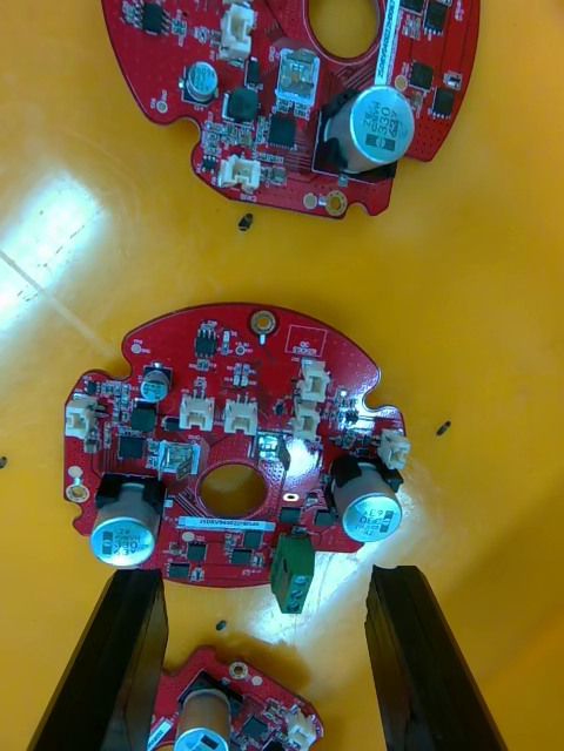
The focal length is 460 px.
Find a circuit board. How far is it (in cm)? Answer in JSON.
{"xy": [282, 397], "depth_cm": 12.0}
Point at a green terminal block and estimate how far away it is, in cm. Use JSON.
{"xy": [294, 565], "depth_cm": 12.9}
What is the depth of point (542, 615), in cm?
16.6
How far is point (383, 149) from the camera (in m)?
0.10
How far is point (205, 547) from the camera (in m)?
0.14
